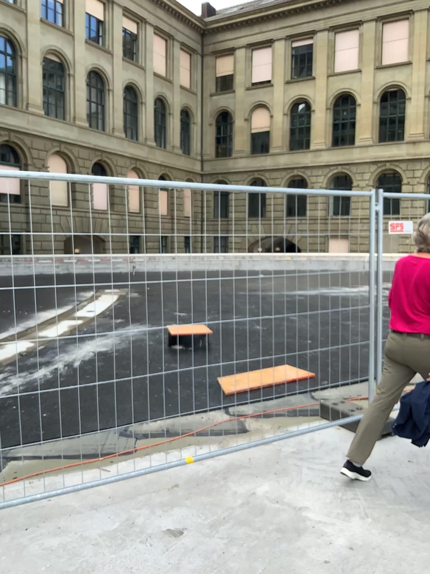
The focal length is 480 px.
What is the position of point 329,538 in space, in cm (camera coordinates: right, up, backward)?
(60, -134, -255)

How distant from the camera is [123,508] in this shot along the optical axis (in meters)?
2.85

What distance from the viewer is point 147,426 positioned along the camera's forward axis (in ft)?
13.3

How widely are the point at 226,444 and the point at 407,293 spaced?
5.86 ft

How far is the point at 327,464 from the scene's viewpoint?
3408 millimetres

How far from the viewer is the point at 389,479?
315cm

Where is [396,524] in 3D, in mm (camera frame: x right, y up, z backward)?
(997, -1321, -2660)

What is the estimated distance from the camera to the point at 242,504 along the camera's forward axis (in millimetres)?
2893

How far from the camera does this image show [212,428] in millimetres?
4074

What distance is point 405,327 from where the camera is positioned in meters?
3.06

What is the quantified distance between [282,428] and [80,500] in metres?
1.79

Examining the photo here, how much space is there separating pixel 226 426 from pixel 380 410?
149 cm

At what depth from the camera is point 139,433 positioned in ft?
12.9

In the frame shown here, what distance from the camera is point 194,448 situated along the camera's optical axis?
12.1 feet

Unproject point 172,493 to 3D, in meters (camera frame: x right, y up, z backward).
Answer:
(-0.27, -1.30, -3.02)
